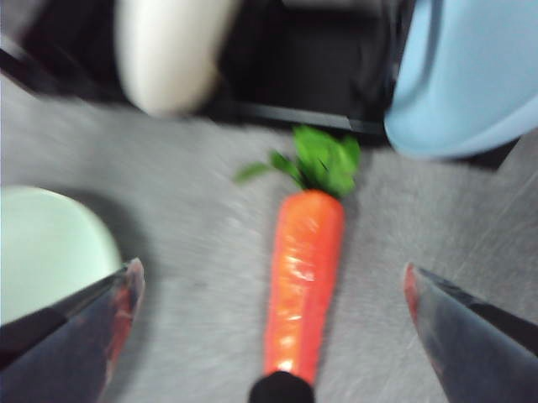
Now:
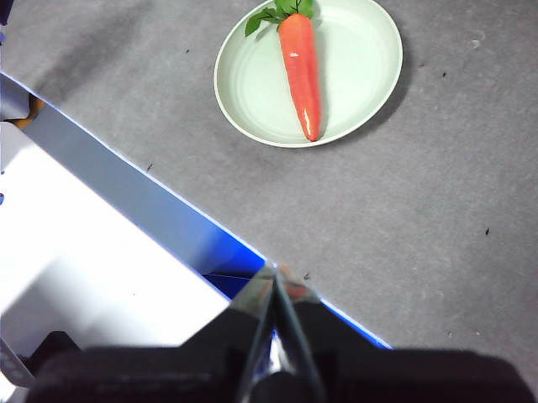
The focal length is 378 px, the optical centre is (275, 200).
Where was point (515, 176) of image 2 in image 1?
out of view
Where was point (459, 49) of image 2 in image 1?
[215, 241]
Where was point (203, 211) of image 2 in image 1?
out of view
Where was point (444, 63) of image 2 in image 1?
[200, 267]
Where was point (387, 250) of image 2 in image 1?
out of view
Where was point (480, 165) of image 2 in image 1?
out of view
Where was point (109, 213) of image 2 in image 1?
out of view
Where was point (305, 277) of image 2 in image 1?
out of view
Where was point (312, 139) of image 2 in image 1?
out of view
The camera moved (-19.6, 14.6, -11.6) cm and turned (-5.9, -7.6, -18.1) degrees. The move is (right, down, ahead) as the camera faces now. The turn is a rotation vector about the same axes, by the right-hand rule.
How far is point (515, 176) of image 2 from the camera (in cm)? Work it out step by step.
In image 1: out of view, so can't triangulate
Depth ≈ 33.5 cm
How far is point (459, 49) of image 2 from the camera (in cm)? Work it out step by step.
In image 1: (215, 241)
Lens distortion: small
Corrected for the turn = (215, 241) rotated by (5.9, 7.6, 18.1) degrees = (261, 190)
Disparity in x = 261 - 459 = -198 px
Pixels from centre = 261 - 275 = -14 px
Depth = (focal length * move right - pixels from centre * move ahead) / disparity = (378 * (-19.6) - (-14) * (-11.6)) / (-198) = (-7408.8 - 162.4) / (-198) = -7571.2 / (-198) = 38.2 cm
